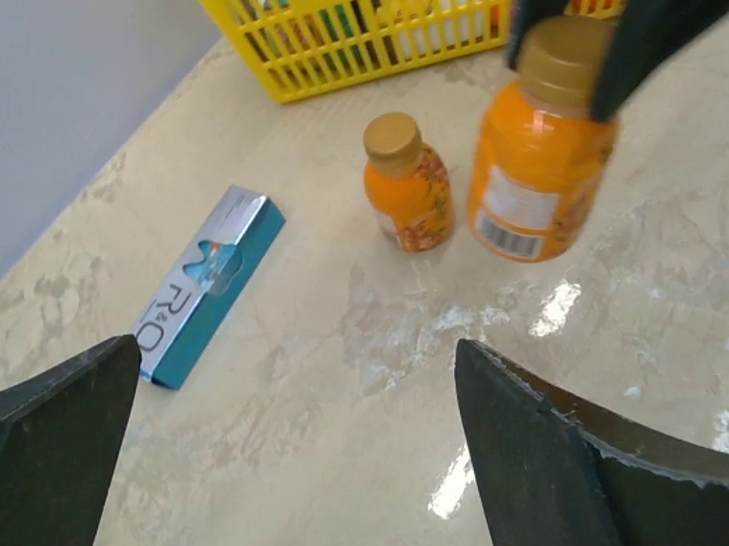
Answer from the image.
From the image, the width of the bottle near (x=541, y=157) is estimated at fifty-seven millimetres.
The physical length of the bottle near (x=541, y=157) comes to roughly one hundred twenty millimetres.
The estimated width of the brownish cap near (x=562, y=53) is thirty-one millimetres.
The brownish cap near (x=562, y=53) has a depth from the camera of two hundred eleven millimetres.
